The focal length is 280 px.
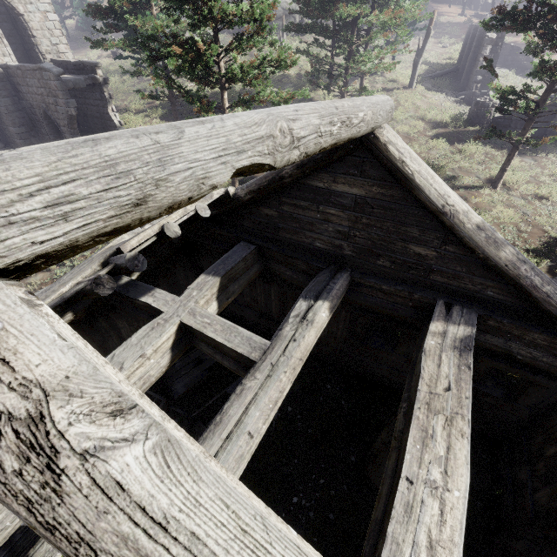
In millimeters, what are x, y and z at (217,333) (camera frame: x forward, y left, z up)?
(4363, 961, -866)

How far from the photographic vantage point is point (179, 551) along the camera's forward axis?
84 centimetres

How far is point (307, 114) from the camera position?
235 centimetres

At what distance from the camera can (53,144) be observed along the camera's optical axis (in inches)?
45.1

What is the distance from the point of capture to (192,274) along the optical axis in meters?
8.62

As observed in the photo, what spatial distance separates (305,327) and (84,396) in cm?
369

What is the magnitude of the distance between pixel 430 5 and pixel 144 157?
254 feet

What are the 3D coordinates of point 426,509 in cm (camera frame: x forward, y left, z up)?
(273, -145, -227)

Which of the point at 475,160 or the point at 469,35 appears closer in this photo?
the point at 475,160

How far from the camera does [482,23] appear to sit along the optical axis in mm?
12156

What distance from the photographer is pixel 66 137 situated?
60.7 ft

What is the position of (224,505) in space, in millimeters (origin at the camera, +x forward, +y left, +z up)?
(973, 190, -792)

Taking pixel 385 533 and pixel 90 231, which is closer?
pixel 90 231

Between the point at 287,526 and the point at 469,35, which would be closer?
the point at 287,526

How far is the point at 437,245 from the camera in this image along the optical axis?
4523 mm

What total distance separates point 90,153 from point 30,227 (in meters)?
0.39

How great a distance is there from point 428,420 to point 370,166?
3639mm

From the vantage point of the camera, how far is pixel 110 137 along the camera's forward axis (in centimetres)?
129

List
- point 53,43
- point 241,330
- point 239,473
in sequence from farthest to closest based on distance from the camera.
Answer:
point 53,43 → point 241,330 → point 239,473

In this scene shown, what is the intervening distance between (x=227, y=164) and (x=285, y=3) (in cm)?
5066

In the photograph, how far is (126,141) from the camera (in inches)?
51.3

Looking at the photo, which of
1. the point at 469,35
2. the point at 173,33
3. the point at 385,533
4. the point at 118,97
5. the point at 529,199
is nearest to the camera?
the point at 385,533

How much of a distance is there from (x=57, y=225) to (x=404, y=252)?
15.9ft
